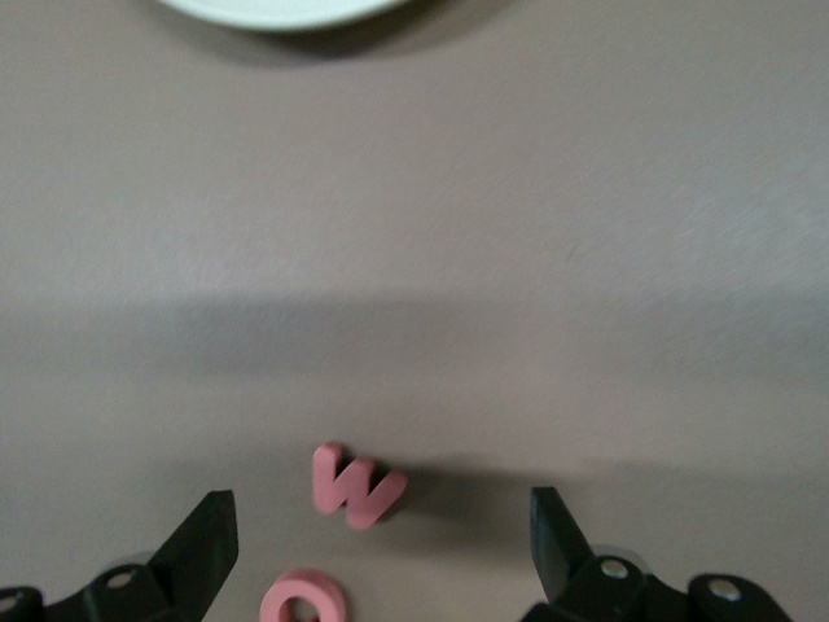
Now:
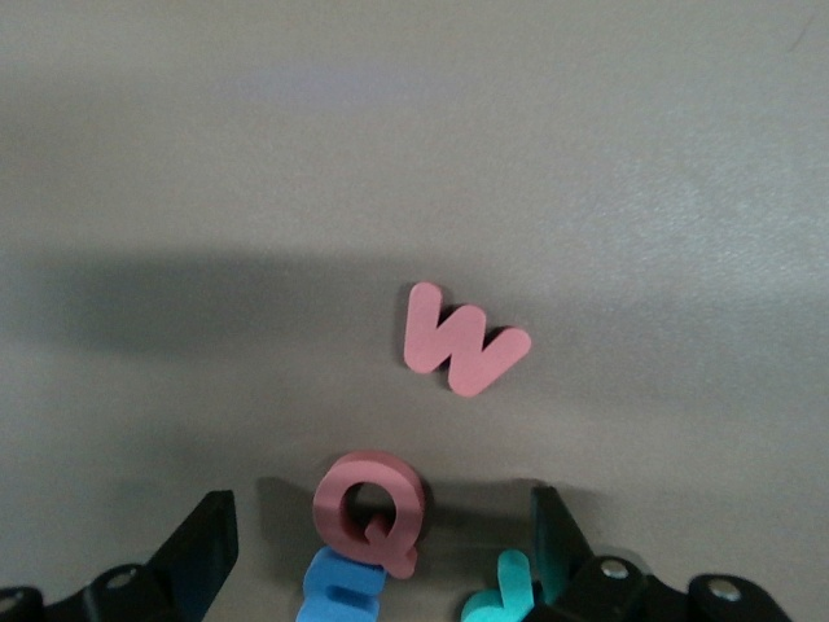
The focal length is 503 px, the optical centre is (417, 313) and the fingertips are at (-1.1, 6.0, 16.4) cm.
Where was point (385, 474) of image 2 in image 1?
[310, 591]
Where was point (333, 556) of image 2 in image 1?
out of view
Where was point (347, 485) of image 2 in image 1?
[284, 599]
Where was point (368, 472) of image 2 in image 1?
[298, 588]
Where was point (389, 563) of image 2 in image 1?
out of view
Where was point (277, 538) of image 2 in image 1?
out of view
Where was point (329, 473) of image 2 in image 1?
[270, 591]
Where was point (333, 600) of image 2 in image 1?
out of view
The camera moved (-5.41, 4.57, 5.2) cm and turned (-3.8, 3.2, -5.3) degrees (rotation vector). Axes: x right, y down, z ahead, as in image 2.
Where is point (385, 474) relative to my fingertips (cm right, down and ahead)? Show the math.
Same point in image 1: (310, 591)
Lens distortion: small
Without the rotation = (310, 591) rotated by (3.8, -3.2, 5.3) degrees = (261, 541)
Disparity in x = 261 - 385 = -124 px
Pixels from centre = 261 - 417 = -156 px
Depth = (focal length * move right - pixels from centre * move ahead) / disparity = (503 * (-5.41) - (-156) * 5.2) / (-124) = (-2721.23 - (-811.2)) / (-124) = -1910.03 / (-124) = 15.4 cm
Right of the camera = (x - centre x) * depth / focal length = (385 - 417) * 15.4 / 503 = -1.0 cm
Down from the camera = (y - centre y) * depth / focal length = (474 - 313) * 15.4 / 503 = 4.9 cm
Offset = (right, down, depth) - fingertips = (-1.0, 4.9, 15.4) - (-1.1, 6.0, 16.4) = (0.1, -1.1, -1.0) cm
Between the fingers? maybe
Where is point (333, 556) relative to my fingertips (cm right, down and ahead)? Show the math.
Same point in image 1: out of view, so can't triangulate
Depth by eye: about 15.2 cm
Right of the camera = (x - centre x) * depth / focal length = (333 - 417) * 15.2 / 503 = -2.5 cm
Down from the camera = (y - centre y) * depth / focal length = (556 - 313) * 15.2 / 503 = 7.3 cm
Offset = (right, down, depth) - fingertips = (-2.5, 7.3, 15.2) - (-1.1, 6.0, 16.4) = (-1.4, 1.3, -1.2) cm
Between the fingers? maybe
